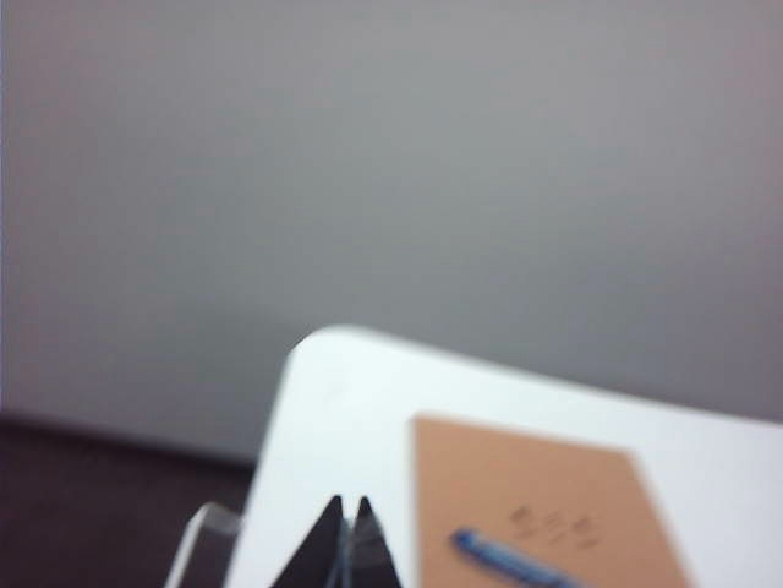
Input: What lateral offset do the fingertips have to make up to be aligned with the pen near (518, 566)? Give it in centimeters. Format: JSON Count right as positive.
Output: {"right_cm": 7.6}
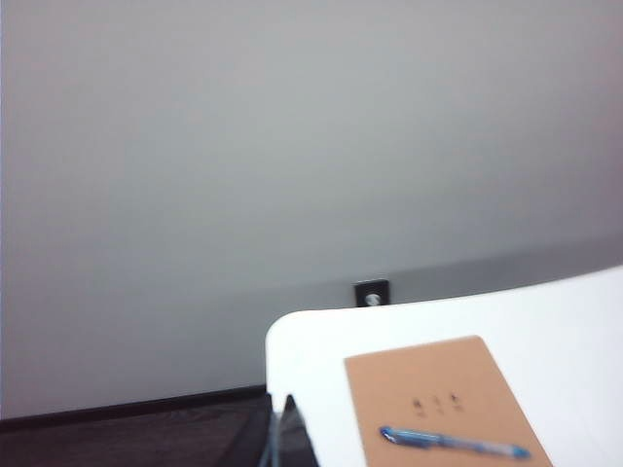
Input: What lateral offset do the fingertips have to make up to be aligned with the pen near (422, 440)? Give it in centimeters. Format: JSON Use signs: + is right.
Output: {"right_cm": 11.5}
